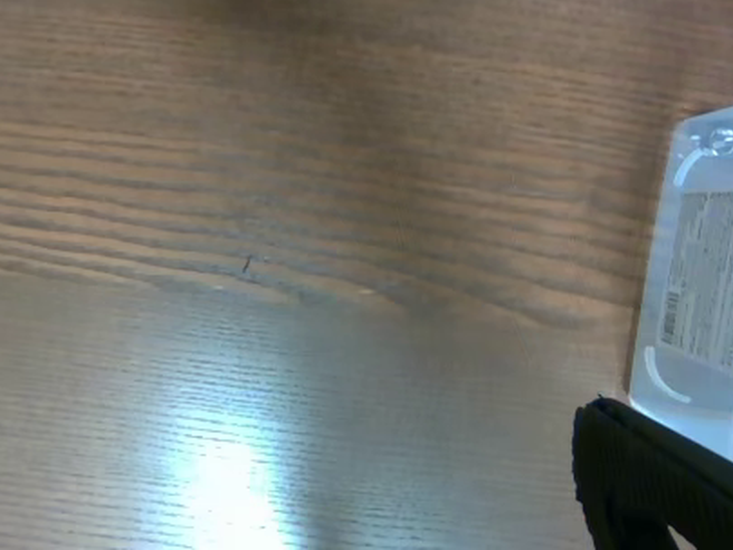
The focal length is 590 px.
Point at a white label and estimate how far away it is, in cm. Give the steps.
Pixel: (723, 221)
Edges: (699, 359), (729, 192)
Span in the image = sqrt((729 - 699)^2 + (359 - 192)^2) = 170 px
Actual span: about 7.9 cm
Distance = focal length * actual span / span in the image = 590 * 7.9 / 170 = 27.4 cm
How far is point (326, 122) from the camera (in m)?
0.315
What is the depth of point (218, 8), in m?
0.311
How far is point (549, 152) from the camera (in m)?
0.321
